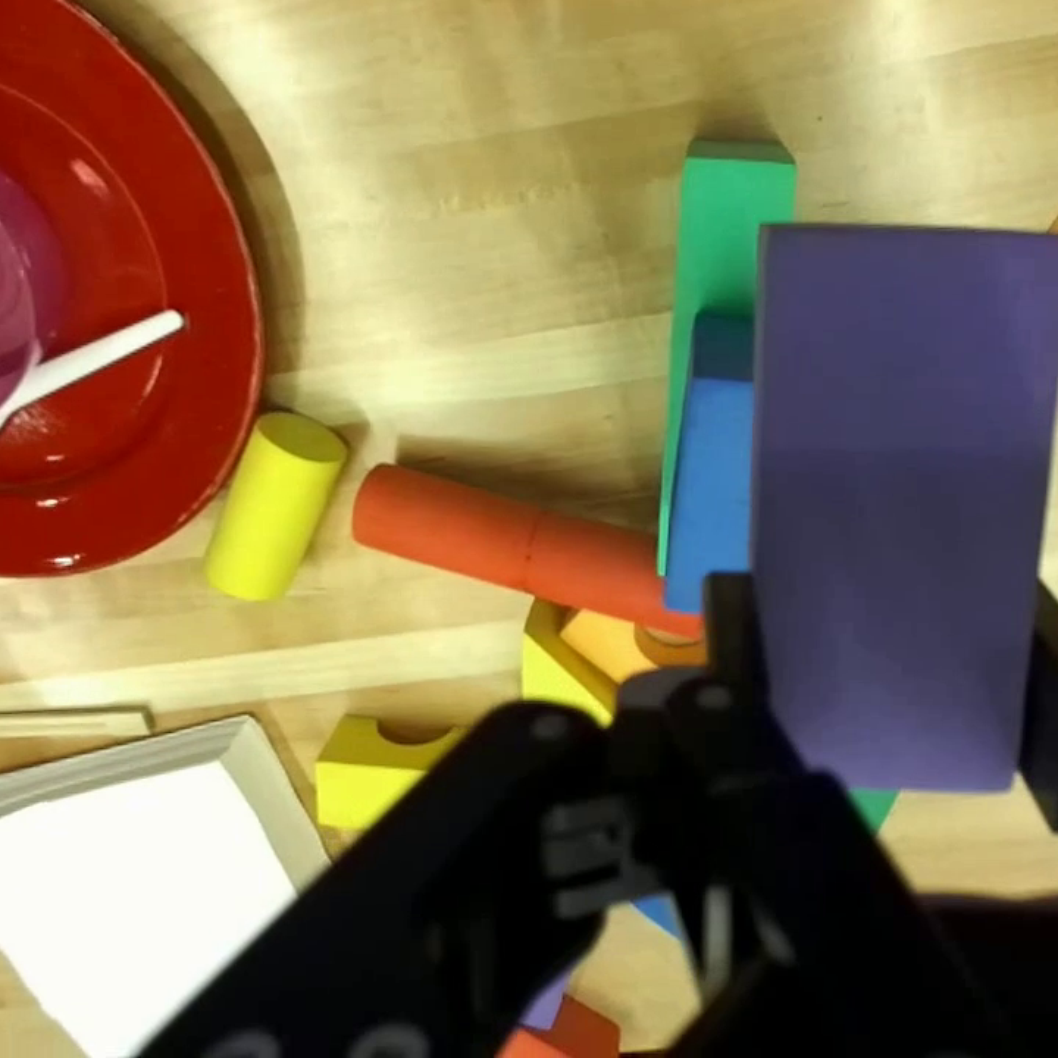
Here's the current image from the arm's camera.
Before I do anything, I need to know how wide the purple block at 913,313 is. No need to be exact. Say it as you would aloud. four centimetres
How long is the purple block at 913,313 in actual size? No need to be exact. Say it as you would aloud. seven centimetres
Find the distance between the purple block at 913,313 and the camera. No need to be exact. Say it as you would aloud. thirteen centimetres
